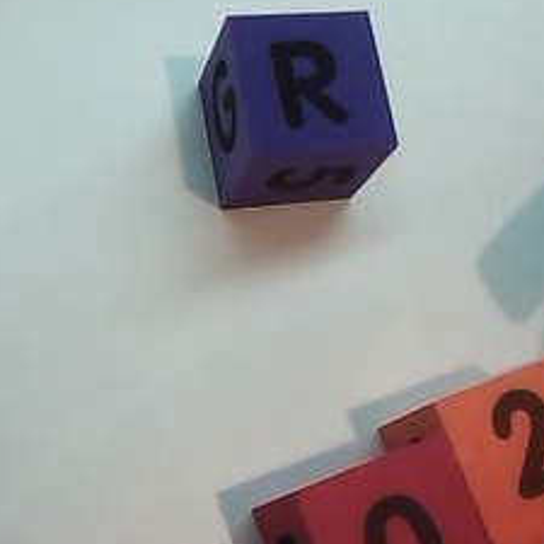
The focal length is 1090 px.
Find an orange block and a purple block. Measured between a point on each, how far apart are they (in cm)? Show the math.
Orange block: pixel (523, 431), depth ≈ 33.5 cm
Purple block: pixel (293, 93), depth ≈ 35.2 cm
Difference in the image plane ≈ 12.6 cm
Depth difference = 35.2 - 33.5 = 1.7 cm
Straight-line distance = √(difference in the image plane² + depth difference²) = √(12.6² + 1.7²) = 12.7 cm
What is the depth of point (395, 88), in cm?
42.4
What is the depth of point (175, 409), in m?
0.357
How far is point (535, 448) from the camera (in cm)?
33.4
